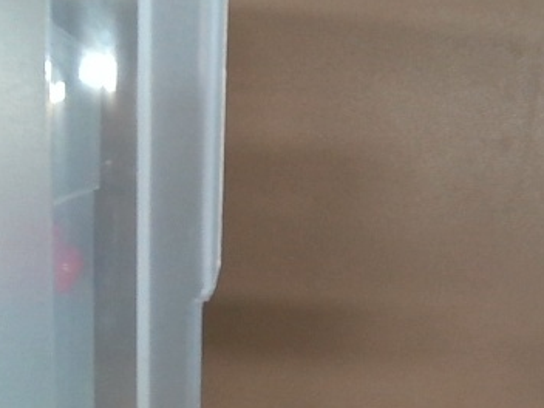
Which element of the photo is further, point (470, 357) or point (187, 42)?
point (470, 357)

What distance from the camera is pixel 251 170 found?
30.3 centimetres

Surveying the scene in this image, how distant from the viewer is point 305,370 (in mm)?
312

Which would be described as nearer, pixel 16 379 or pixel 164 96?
pixel 164 96

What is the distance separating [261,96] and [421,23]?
0.08 meters

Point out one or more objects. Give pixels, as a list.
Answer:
- clear box (178, 180)

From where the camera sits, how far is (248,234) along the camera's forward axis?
0.31 meters

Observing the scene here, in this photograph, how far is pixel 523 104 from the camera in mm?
284

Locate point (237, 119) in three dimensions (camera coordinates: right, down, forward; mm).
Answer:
(-16, -41, 300)

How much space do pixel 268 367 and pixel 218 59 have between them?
8.37 inches

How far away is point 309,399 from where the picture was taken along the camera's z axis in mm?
313

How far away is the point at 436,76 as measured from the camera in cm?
28.8

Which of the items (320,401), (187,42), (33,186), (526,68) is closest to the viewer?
(187,42)

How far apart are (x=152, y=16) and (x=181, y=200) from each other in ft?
0.13

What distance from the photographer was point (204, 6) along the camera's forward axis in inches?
5.32

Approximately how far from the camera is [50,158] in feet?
0.78

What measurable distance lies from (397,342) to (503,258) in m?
0.07

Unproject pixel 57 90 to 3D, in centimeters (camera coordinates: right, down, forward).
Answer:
(-7.8, -4.1, 23.7)
